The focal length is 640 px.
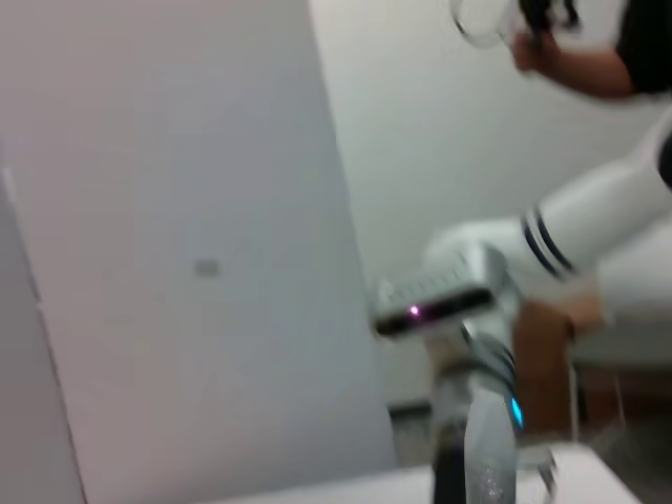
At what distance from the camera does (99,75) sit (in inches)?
29.56

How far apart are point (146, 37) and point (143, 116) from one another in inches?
3.58

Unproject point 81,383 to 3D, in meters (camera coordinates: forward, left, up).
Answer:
(0.797, 0.306, -0.160)

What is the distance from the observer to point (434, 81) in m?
2.27

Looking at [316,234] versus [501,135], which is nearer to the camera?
[316,234]

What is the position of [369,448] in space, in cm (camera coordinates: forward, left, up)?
(69.7, -4.3, -21.1)

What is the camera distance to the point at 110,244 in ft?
2.57

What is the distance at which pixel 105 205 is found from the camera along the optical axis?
0.77m

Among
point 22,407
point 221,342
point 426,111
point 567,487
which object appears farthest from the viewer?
point 426,111

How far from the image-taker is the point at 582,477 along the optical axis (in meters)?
0.56

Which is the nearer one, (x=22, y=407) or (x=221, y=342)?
(x=22, y=407)

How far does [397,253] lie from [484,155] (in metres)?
0.48

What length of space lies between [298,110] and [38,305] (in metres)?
0.40

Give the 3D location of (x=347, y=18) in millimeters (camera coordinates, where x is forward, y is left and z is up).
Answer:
(2175, -60, 800)

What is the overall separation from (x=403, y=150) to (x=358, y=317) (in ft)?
4.91

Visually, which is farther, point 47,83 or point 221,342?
point 221,342

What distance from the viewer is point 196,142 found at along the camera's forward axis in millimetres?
791

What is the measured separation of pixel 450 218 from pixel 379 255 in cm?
30.1

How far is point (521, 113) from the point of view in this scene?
235.3cm

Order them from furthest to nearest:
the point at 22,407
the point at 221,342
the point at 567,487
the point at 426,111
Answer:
the point at 426,111 > the point at 221,342 > the point at 22,407 > the point at 567,487

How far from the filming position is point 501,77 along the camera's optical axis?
7.604 feet

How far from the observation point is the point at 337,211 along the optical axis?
855 mm

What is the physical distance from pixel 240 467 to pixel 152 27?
1.708ft
